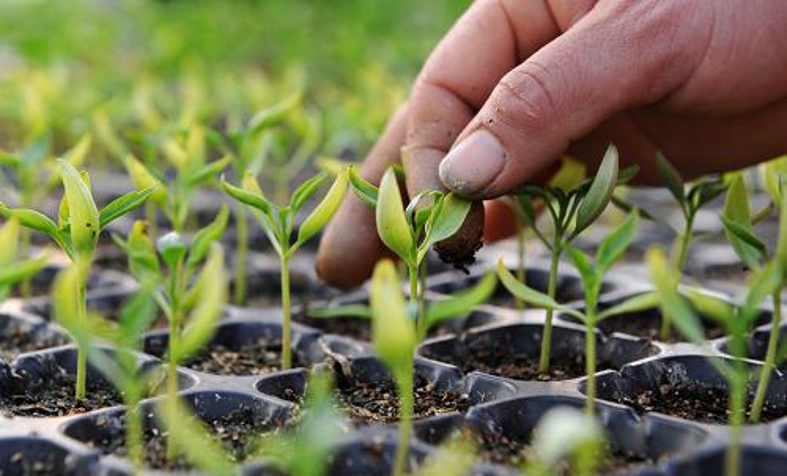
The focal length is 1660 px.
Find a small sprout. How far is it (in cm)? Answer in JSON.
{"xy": [569, 221], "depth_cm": 36.7}
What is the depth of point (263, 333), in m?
0.431
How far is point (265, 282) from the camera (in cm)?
49.7
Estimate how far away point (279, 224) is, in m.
0.368
